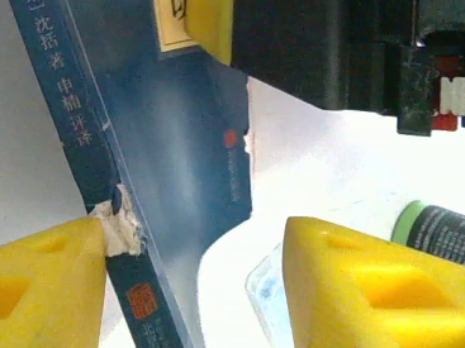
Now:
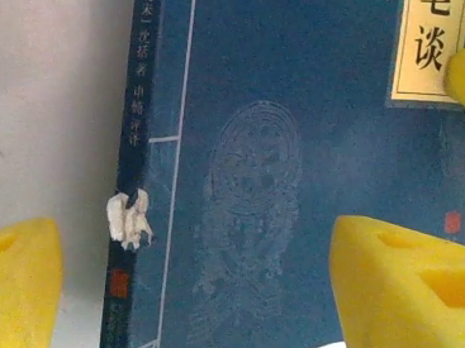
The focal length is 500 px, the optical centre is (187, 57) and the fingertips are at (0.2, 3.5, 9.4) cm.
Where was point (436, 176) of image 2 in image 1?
[214, 106]
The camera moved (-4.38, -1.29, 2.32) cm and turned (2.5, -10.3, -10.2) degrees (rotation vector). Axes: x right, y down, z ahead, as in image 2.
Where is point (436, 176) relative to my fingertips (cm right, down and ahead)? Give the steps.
Match in image 1: (214, 106)
Lens distortion: small
With the camera's turn undone = (214, 106) rotated by (-2.5, 10.3, 10.2) degrees = (294, 142)
Parallax in x = 294 - 436 = -142 px
Pixels from centre = 294 - 187 = 107 px
Depth = (focal length × move right - pixels from centre × move ahead) / parallax = (500 × (-4.38) - 107 × 2.32) / (-142) = (-2190 - 248.24) / (-142) = -2438.24 / (-142) = 17.2 cm
Right of the camera = (x - centre x) × depth / focal length = (436 - 187) × 17.2 / 500 = 8.6 cm
Down from the camera = (y - centre y) × depth / focal length = (176 - 57) × 17.2 / 500 = 4.1 cm
Offset = (right, down, depth) - fingertips = (8.6, 4.1, 17.2) - (0.2, 3.5, 9.4) = (8.4, 0.6, 7.8) cm
Between the fingers? no
